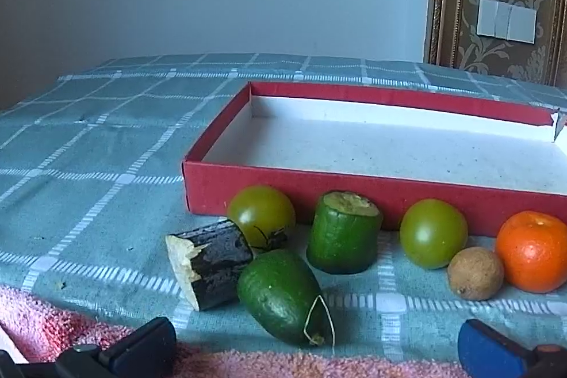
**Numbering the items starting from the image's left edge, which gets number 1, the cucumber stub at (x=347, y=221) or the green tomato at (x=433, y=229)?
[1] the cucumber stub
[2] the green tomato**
1

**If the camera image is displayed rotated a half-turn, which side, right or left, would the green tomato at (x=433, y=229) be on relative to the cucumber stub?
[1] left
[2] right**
1

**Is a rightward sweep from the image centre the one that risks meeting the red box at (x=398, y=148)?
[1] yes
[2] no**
1

